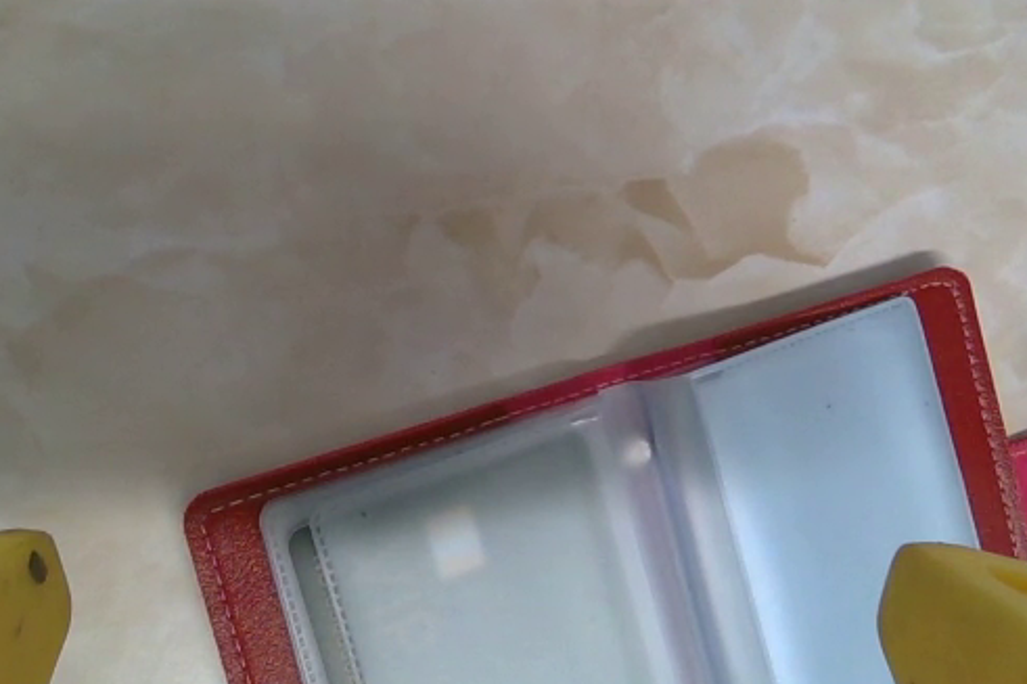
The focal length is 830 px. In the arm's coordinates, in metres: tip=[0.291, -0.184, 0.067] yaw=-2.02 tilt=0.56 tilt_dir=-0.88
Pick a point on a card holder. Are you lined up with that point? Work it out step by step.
Card holder: at (754, 484)
Going straight down, the gripper lands at: (395, 486)
Offset right in the image ≈ 0.068 m
Offset up in the image ≈ -0.001 m
Image right, in the arm's axes = (cos(yaw), sin(yaw)) = (cos(-2.02), sin(-2.02)) = (-0.434, -0.901)
Image up, in the arm's axes = (-sin(yaw), cos(yaw)) = (0.901, -0.434)
Move = offset right * image right + offset up * image up = 0.068 * (-0.434, -0.901) + (-0.001) * (0.901, -0.434) = (-0.030, -0.061) m
New position = tip + move = (0.291, -0.184) + (-0.030, -0.061) = (0.261, -0.245) m
Length of the move = sqrt((-0.030)^2 + (-0.061)^2) = 0.068 m
Lined up (within 0.02 m)? 0.068 >= 0.02, so no
